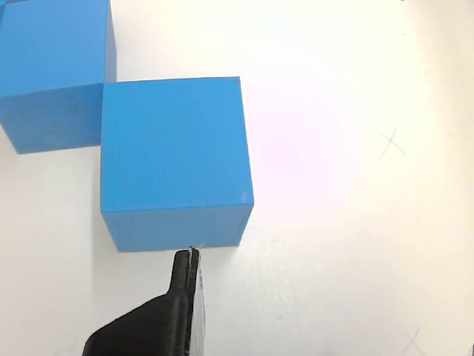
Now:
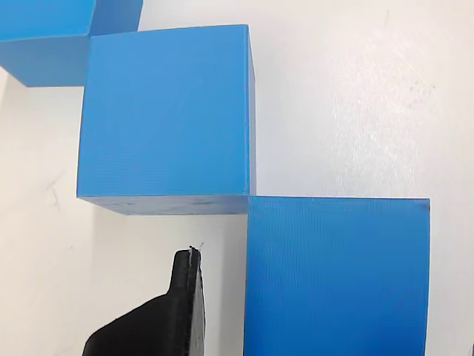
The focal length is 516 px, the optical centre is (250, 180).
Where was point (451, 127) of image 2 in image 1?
[275, 78]
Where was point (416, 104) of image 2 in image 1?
[245, 64]
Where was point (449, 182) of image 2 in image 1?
[276, 116]
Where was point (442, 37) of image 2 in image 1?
[267, 19]
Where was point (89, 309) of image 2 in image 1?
out of view
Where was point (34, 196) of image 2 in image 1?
out of view
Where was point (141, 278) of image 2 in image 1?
[34, 199]
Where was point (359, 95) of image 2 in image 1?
[199, 60]
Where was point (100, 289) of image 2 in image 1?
[1, 211]
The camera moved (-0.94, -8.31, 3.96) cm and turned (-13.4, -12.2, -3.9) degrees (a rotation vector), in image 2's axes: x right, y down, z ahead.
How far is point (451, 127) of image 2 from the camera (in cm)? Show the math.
Match in image 1: (275, 78)
Lens distortion: too large to triangulate
Depth by eye ≈ 18.5 cm
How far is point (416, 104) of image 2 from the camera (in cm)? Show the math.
Match in image 1: (245, 64)
Lens distortion: too large to triangulate
Depth by eye ≈ 18.7 cm
